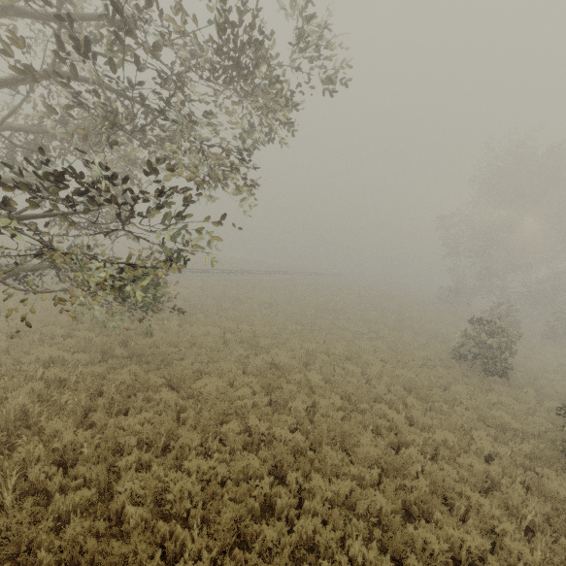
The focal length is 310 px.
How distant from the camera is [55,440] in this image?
6.00 m

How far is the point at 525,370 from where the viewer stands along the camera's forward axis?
649 inches

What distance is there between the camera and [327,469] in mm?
6673

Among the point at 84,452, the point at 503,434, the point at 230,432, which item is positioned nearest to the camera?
the point at 84,452

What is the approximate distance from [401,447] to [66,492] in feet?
25.1

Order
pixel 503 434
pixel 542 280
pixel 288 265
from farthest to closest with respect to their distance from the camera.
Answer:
1. pixel 288 265
2. pixel 542 280
3. pixel 503 434

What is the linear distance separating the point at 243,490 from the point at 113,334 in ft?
32.3

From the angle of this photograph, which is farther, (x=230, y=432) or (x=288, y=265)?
(x=288, y=265)

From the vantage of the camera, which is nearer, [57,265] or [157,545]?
[157,545]

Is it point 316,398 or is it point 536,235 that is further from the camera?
point 536,235

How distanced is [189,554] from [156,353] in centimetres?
790

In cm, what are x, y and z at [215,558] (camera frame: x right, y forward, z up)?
(-108, 484, -441)

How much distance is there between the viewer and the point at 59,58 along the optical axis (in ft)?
17.2

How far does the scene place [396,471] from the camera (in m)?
7.04

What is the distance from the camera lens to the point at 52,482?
18.2ft

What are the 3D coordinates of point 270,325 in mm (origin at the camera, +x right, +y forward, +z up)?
(-699, 17661, -2475)

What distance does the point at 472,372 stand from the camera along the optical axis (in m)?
14.3

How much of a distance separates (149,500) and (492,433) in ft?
32.0

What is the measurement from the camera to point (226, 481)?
20.6 feet

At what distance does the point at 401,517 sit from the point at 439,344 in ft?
51.2

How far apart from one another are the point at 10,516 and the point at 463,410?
1179cm
